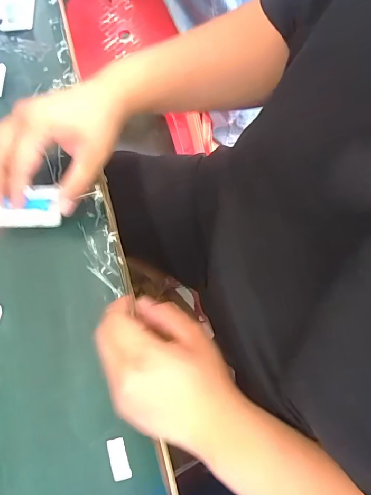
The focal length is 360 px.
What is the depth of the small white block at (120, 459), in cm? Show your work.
Edge pixels: (113, 438), (123, 481)
True size ≈ 4.1 cm
Size in the image = √((123 − 113)² + (481 − 438)²) = 44 px
Depth = focal length × true size / size in the image = 360 × 4.1 / 44 = 33.5 cm
